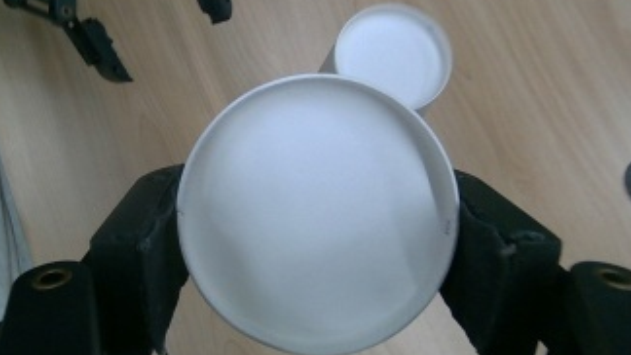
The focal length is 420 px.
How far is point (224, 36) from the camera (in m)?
0.387
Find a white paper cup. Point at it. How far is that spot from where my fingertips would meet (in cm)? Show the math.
Where the fingertips would meet: at (303, 197), depth ≈ 11.2 cm
White paper cup: at (392, 49), depth ≈ 20.9 cm
Ahead = object depth − fingertip depth = 20.9 − 11.2 = 9.7 cm
Right of the fingertips ≈ 5.2 cm
Down from the fingertips ≈ -6.7 cm
Straight-line distance = √(ahead² + right² + down²) = √(9.7² + 5.2² + (-6.7)²) = 12.9 cm
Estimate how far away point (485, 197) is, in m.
0.083
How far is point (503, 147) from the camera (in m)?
0.370
